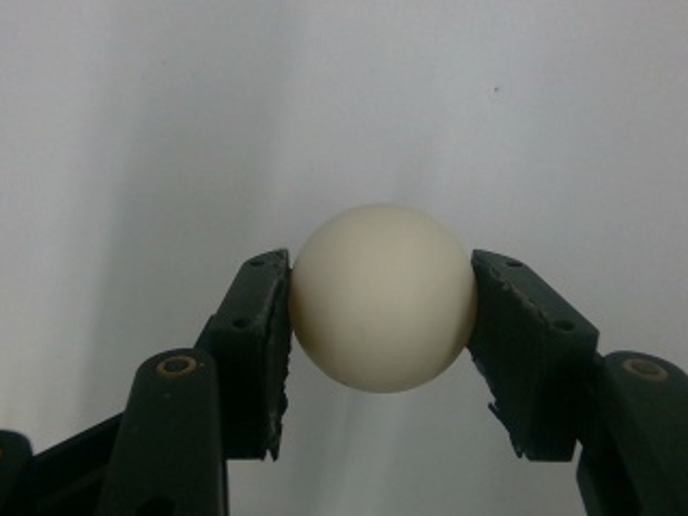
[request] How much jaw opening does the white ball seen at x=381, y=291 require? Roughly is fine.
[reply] ~3 cm.
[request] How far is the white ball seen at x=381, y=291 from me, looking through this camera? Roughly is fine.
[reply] ~8 cm.
